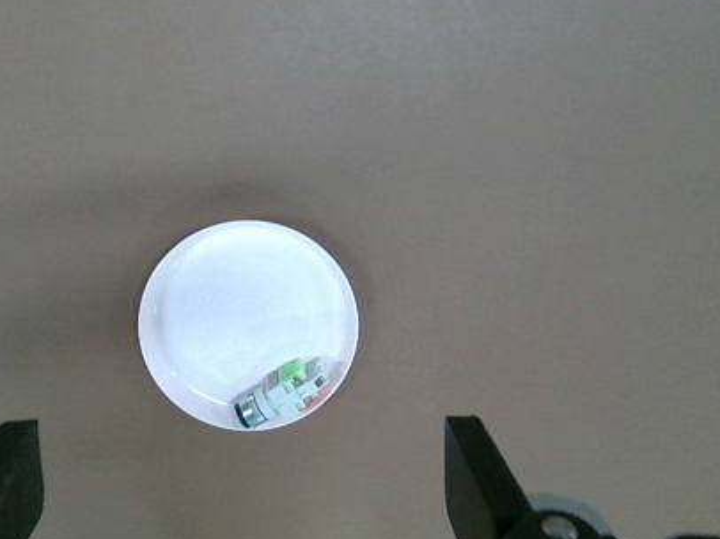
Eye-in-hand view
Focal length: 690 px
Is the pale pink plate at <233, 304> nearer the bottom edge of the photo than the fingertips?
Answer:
no
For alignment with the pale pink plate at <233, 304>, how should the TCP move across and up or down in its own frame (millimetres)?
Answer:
32 millimetres to the left; 93 millimetres down
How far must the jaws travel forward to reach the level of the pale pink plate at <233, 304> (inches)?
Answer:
16.3 inches
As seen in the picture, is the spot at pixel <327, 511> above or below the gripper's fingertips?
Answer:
below
